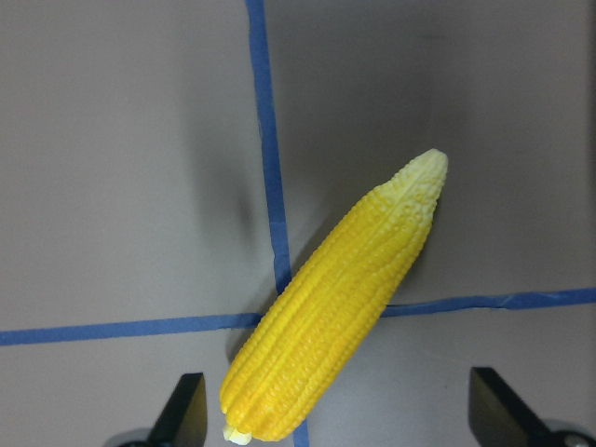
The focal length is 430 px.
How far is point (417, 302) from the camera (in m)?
0.267
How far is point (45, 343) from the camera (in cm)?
27.5
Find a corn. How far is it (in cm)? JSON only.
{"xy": [311, 331], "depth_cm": 22.3}
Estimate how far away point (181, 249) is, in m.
0.263
